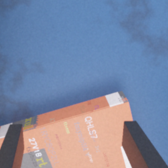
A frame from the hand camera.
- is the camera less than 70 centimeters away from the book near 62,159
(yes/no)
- Yes
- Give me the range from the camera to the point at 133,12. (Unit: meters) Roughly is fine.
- Around 0.24 meters
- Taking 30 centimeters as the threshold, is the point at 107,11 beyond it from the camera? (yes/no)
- No
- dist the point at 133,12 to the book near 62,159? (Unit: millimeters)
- Around 173 millimeters
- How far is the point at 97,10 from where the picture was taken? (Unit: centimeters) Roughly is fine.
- Around 24 centimeters
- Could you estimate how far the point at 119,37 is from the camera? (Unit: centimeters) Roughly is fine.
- Around 25 centimeters
